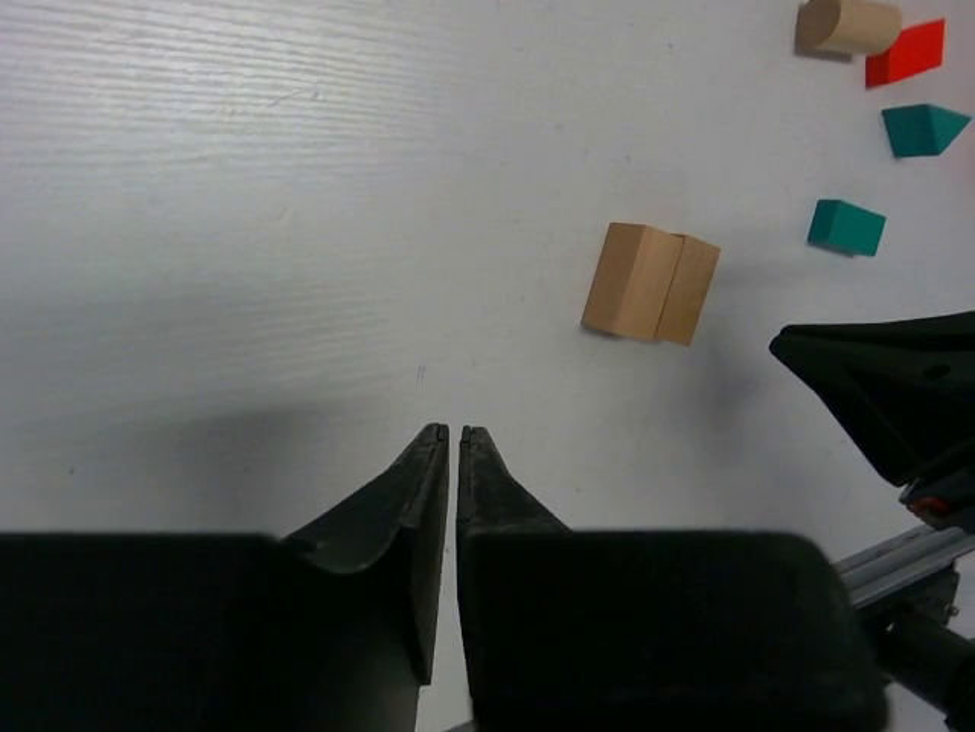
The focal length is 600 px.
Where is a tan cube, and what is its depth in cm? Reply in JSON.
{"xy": [651, 281], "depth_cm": 27.0}
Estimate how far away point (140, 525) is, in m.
0.22
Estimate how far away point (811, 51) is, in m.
0.31
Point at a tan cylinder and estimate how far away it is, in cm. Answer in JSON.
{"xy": [844, 26], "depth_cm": 29.0}
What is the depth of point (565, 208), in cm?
26.9
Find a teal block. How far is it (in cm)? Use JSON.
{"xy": [844, 227], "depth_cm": 34.3}
